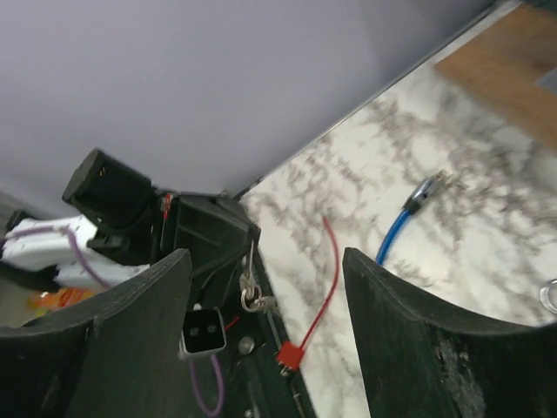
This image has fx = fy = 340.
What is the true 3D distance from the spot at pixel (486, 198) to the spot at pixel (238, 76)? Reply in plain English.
Roughly 18.8 inches.

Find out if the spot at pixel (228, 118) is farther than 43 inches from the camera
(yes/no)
No

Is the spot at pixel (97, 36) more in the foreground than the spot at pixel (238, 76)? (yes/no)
Yes

